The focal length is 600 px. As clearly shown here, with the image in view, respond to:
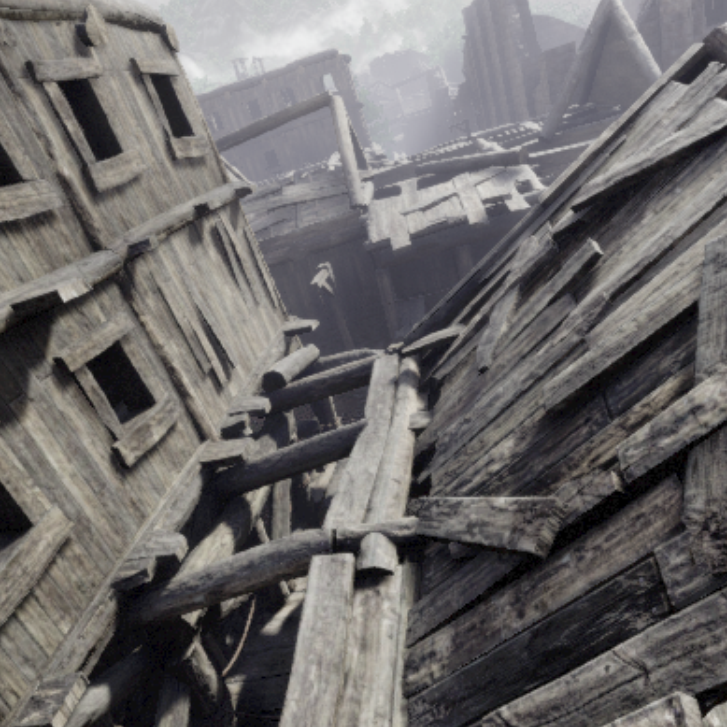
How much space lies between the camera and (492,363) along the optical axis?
6282 millimetres

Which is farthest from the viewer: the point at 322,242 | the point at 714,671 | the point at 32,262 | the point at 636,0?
the point at 636,0

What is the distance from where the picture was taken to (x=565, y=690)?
2789mm

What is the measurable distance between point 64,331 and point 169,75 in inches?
223

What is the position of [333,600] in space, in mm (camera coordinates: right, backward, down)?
(-237, -4744, 1952)

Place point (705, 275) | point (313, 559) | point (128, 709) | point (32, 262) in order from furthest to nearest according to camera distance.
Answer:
point (128, 709) → point (32, 262) → point (313, 559) → point (705, 275)

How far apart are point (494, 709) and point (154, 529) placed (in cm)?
474

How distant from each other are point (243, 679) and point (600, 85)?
900 inches

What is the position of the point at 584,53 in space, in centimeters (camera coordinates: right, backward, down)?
(698, -1949, -964)

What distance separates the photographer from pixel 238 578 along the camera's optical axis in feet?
18.7

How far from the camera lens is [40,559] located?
5236mm

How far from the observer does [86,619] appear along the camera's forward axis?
5.52 m

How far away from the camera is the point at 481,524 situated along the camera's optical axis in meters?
4.22

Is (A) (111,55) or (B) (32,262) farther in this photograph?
(A) (111,55)

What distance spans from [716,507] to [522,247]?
5.66 m

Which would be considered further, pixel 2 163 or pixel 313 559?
pixel 2 163

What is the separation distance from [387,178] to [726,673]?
2353cm

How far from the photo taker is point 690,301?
3.92 metres

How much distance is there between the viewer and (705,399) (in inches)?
124

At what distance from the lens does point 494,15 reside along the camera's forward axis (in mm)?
34404

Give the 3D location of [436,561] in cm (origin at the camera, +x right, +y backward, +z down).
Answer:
(60, -472, 163)

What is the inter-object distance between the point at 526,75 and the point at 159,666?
31785 millimetres

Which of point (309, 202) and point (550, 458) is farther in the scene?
point (309, 202)
